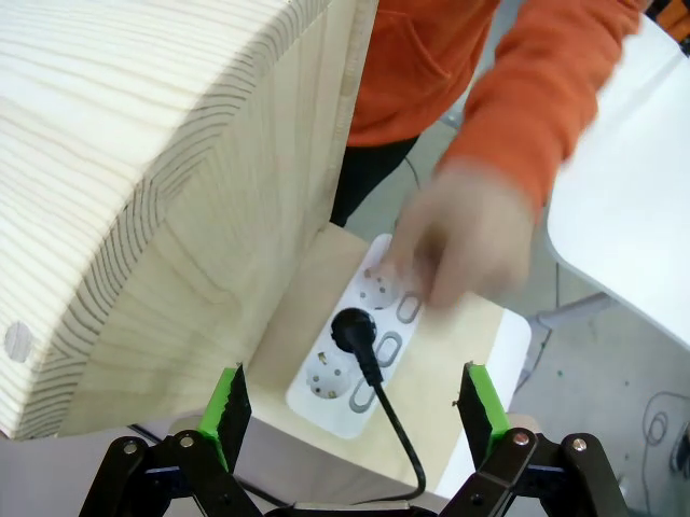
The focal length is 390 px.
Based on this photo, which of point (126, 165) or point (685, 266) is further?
point (685, 266)

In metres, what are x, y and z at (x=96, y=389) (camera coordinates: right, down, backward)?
(-0.066, 0.032, -0.085)

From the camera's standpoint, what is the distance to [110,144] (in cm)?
7.2

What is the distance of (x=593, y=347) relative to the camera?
1.382 meters

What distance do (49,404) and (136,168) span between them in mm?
55

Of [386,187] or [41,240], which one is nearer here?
[41,240]

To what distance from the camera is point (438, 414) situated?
34.3 centimetres

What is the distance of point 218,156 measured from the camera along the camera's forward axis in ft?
0.332

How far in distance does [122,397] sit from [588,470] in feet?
0.439

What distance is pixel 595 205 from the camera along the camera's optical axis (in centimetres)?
52.5

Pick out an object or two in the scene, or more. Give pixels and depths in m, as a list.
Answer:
- white power strip [323, 383]: 0.304 m

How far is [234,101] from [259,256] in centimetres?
11.9

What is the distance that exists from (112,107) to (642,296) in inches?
26.44

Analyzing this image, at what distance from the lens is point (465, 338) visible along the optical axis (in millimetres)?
369

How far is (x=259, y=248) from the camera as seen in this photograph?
0.197 meters

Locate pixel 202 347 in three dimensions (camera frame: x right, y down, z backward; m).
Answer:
(-0.069, 0.038, -0.176)

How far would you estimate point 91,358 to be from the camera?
77mm

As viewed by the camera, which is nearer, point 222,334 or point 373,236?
point 222,334
